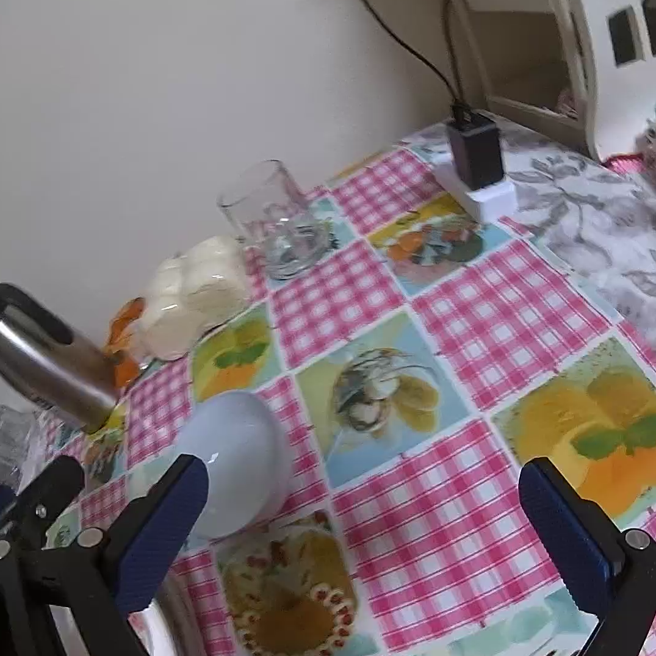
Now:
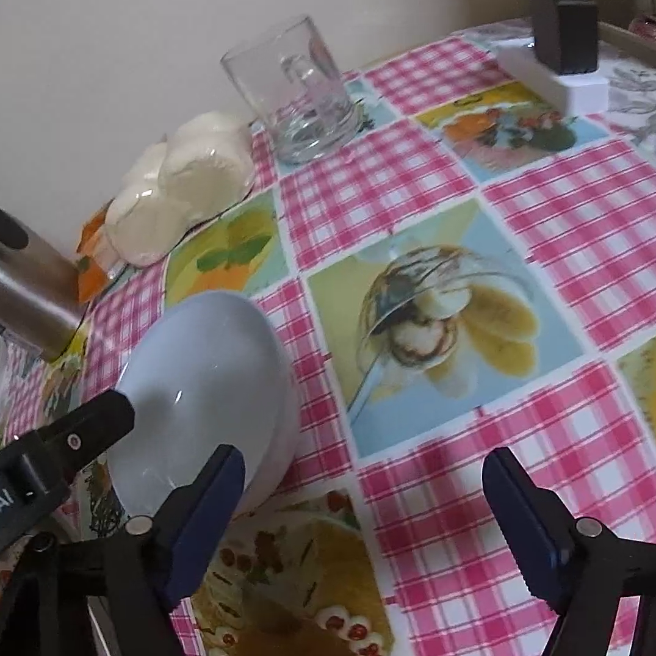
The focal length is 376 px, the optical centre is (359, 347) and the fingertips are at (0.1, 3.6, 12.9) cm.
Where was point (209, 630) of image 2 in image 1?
[237, 615]
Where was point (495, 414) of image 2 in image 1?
[411, 456]
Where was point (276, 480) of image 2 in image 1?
[277, 507]
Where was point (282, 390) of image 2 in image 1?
[279, 451]
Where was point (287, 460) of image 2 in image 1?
[284, 494]
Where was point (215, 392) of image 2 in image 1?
[238, 453]
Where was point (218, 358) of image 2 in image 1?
[239, 432]
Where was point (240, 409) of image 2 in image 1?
[255, 466]
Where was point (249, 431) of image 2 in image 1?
[262, 477]
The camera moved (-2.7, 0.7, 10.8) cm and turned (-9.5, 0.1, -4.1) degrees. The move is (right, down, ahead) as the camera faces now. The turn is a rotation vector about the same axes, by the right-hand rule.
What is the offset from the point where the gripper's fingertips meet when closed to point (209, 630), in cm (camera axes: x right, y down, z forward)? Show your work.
Same point in image 1: (237, 615)
Lens distortion: noticeable, but triangulation still works here
Corrected for the turn = (237, 615) rotated by (9.5, -0.1, 4.1) degrees = (233, 522)
Shift in y = 522 − 630 = -108 px
Pixels from centre = 522 − 347 = 175 px
Depth = (focal length × move down − pixels from centre × move ahead) / shift = (376 × 0.7 − 175 × 10.8) / (-108) = (263.2 − 1890) / (-108) = -1626.8 / (-108) = 15.1 cm
Right of the camera ≈ -8.3 cm
Down from the camera ≈ 15.6 cm
From the fingertips = (right, down, depth) − fingertips = (-8.3, 15.6, 15.1) − (0.1, 3.6, 12.9) = (-8.4, 12.0, 2.2) cm
Between the fingers? no
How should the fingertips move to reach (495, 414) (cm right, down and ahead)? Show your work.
Same point in image 1: (411, 456)
Lens distortion: too large to triangulate
Depth ≈ 15.2 cm
Right of the camera ≈ 5.8 cm
Down from the camera ≈ 2.8 cm
From the fingertips = (right, down, depth) − fingertips = (5.8, 2.8, 15.2) − (0.1, 3.6, 12.9) = (5.7, -0.8, 2.3) cm
Between the fingers? no
